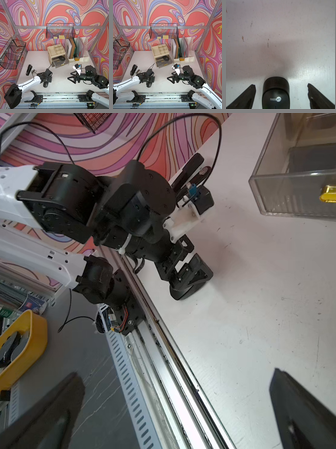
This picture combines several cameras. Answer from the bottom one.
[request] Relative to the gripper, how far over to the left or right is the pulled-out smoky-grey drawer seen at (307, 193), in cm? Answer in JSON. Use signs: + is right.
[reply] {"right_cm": 13.0}
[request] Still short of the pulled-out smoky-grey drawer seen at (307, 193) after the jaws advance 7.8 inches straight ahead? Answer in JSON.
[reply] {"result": false}
